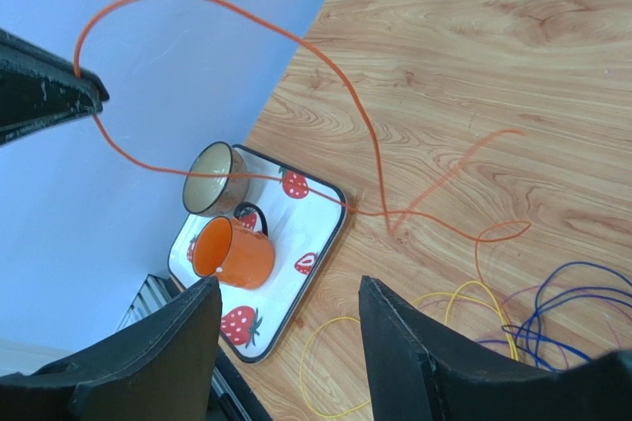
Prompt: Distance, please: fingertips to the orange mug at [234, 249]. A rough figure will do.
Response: Around 0.42 m to the orange mug at [234, 249].

